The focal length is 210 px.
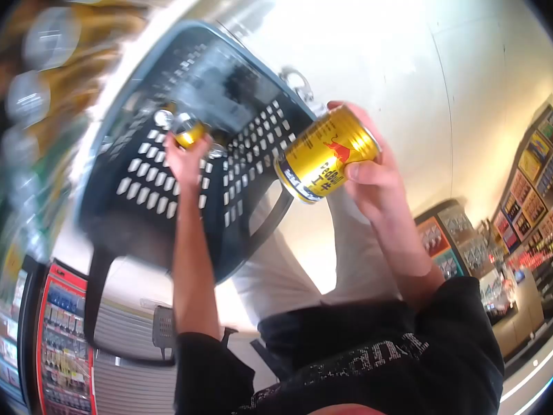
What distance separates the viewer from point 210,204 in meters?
0.639

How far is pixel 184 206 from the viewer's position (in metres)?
0.383

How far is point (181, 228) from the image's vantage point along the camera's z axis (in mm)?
364

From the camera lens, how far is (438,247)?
4.873ft

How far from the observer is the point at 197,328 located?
28.6 cm

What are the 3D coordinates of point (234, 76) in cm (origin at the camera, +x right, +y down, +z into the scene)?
(-14.5, -46.5, 64.4)

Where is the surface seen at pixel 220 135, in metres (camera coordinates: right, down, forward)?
(-0.222, -0.286, 0.794)

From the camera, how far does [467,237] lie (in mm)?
1318

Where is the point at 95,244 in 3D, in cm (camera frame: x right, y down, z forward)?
(-38.1, 7.6, 32.5)

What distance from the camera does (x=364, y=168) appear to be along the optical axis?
165mm

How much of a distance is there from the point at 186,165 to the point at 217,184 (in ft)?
0.978

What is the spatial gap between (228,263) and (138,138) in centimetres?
44.6

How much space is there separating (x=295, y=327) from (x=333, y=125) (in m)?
0.433

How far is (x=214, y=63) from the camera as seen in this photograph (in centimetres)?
59.3

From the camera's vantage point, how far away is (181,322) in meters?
0.289

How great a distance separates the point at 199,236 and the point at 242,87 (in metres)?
0.577
